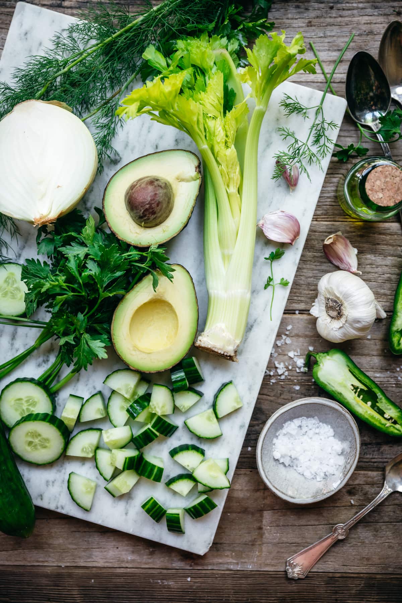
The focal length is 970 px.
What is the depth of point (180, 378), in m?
0.794
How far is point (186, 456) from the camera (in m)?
0.799
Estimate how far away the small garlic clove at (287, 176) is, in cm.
80.7
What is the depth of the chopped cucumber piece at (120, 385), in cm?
80.2
